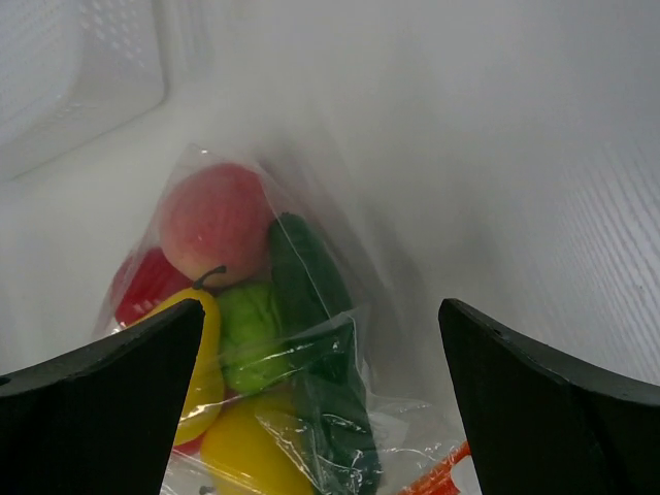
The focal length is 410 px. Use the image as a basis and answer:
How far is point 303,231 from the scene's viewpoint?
0.243 meters

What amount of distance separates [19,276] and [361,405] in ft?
1.468

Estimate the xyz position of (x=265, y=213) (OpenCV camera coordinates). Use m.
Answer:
(-0.039, -0.023, 0.248)

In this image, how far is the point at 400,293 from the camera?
0.258m

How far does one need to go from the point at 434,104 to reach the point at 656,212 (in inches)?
5.11

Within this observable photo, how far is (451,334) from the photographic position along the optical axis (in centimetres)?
13.9

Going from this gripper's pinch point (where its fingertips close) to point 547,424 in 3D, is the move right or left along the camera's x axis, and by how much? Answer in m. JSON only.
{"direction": "right", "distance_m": 0.047}

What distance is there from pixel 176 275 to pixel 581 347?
0.232 meters

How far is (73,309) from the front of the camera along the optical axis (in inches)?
16.15

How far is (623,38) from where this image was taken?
0.665ft

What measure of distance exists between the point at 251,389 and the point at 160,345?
0.433ft

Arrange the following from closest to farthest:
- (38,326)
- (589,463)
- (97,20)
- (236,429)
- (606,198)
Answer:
(589,463) < (606,198) < (236,429) < (97,20) < (38,326)

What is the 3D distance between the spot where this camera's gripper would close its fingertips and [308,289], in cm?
7.6

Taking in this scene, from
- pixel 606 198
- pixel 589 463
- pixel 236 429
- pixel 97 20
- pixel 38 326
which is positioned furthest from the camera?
pixel 38 326

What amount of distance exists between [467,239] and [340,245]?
0.083 meters

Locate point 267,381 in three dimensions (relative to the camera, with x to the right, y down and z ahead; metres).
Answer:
(-0.035, 0.074, 0.228)

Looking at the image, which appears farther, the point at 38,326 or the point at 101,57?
the point at 38,326

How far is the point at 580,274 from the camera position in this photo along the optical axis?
21.4 cm

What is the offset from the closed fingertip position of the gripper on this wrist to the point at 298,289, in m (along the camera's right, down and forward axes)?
(-0.014, 0.001, 0.079)

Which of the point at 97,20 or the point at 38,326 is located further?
the point at 38,326

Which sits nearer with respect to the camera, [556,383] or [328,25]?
[556,383]

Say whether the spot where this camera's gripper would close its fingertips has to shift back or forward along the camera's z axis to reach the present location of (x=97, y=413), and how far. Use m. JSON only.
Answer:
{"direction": "back", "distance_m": 0.068}

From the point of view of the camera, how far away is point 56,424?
69 mm

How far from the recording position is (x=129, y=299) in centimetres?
26.4

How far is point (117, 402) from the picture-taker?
0.089 m

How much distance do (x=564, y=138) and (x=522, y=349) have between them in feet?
0.545

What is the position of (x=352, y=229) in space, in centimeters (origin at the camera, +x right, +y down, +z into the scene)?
(1.5, -1.4, 27.2)
